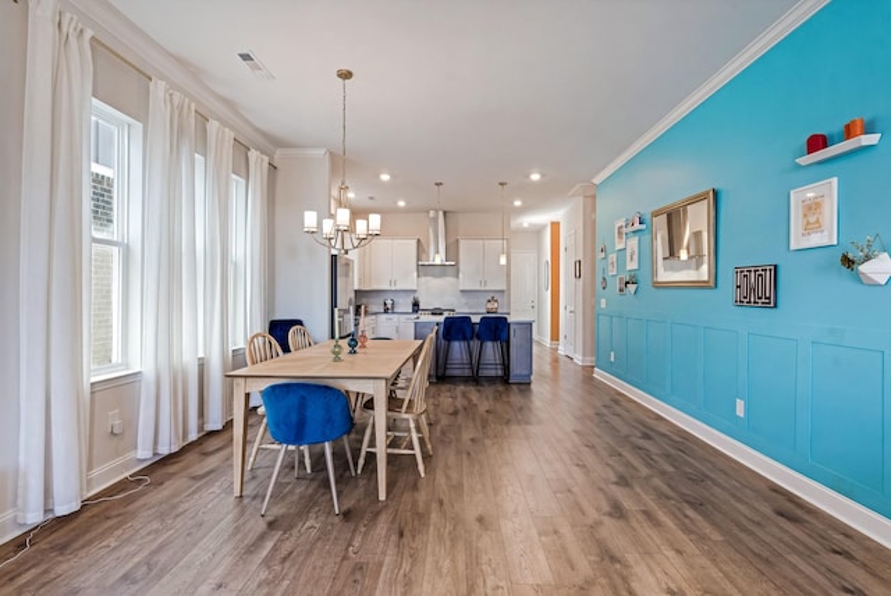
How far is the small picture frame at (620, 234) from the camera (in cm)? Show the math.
Edges: (619, 219), (620, 249)
Physical size ≈ 38.0 cm
Size in pixels = √((620 - 619)² + (249 - 219)²) = 30 px
Focal length ≈ 430 px
Distance = focal length × physical size / size in pixels = 430 × 38.0 / 30 = 544.7 cm
